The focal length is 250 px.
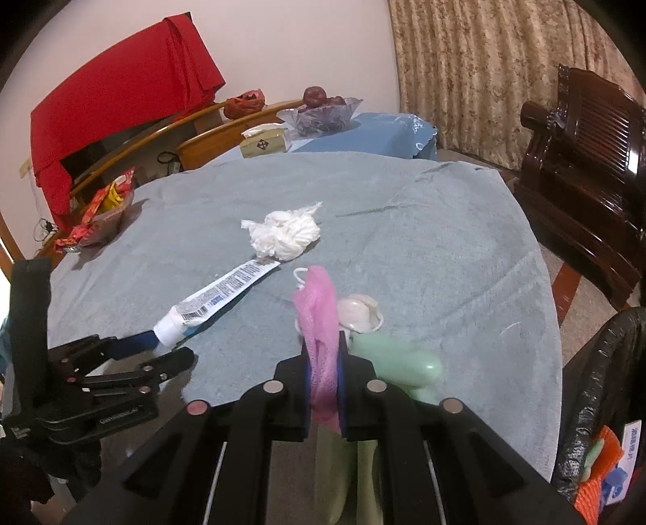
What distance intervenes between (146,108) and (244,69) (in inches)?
28.67

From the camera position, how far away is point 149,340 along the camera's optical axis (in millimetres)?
192

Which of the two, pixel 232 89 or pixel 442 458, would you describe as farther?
pixel 232 89

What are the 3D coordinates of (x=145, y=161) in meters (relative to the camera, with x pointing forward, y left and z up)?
(1.158, 1.133, 0.725)

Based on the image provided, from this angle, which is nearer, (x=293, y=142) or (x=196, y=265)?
(x=196, y=265)

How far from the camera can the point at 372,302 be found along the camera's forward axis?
0.541 feet

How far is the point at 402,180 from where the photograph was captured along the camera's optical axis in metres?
0.326

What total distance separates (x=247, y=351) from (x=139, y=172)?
1631 mm

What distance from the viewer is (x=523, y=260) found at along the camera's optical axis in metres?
0.164

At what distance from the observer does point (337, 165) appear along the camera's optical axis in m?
0.408

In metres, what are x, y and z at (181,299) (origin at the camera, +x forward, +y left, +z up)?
(0.240, 0.154, -0.026)

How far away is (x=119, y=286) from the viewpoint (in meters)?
0.293

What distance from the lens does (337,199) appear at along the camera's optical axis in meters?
0.319

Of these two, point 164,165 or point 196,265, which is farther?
point 164,165

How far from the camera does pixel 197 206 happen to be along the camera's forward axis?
42.3 centimetres

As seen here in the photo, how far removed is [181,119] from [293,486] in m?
1.385

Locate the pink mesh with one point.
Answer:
(319, 323)

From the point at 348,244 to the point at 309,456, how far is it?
191 millimetres
